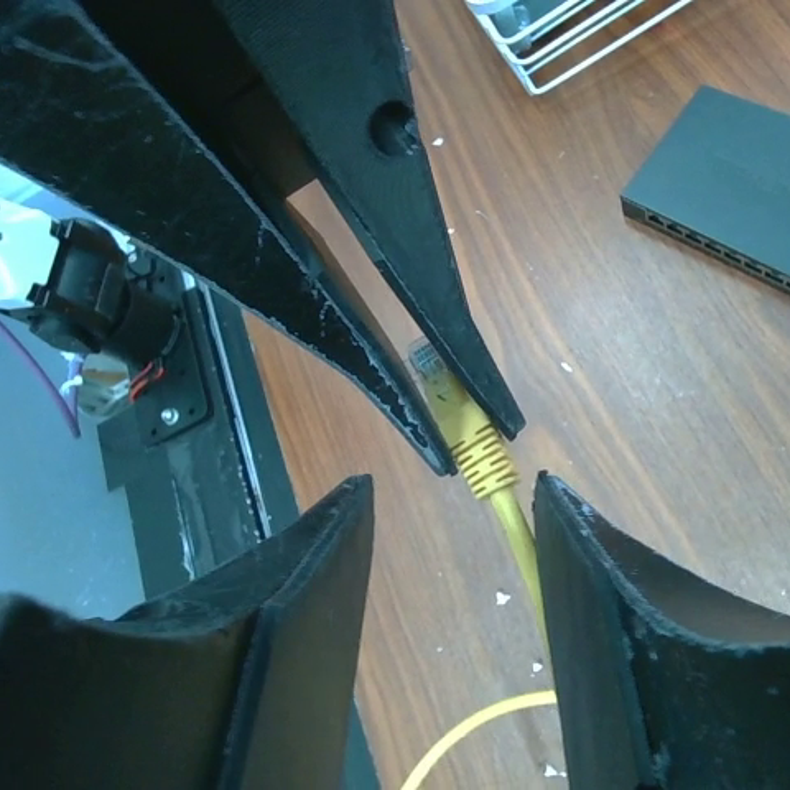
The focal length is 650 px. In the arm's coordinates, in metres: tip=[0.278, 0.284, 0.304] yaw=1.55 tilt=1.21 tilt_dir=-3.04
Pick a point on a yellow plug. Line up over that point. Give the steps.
Yellow plug: pixel (479, 451)
Going straight down, the gripper lands at: (598, 566)
Gap right in the image ≈ 0.007 m (as if seen from straight overhead; perspective puts the point's pixel left of the landing spot)
Gap up in the image ≈ 0.007 m
Image right, in the arm's axes = (cos(yaw), sin(yaw)) = (cos(1.55), sin(1.55)) = (0.021, 1.000)
Image up, in the arm's axes = (-sin(yaw), cos(yaw)) = (-1.000, 0.021)
Move = gap right × image right + gap up × image up = 0.007 × (0.021, 1.000) + 0.007 × (-1.000, 0.021) = (-0.007, 0.007) m
Goal = tip + move = (0.278, 0.284) + (-0.007, 0.007) = (0.271, 0.291) m
Distance to move = √((-0.007)² + 0.007²) = 0.010 m
Lined up before the move (within 0.02 m)? 0.010 < 0.02, so yes
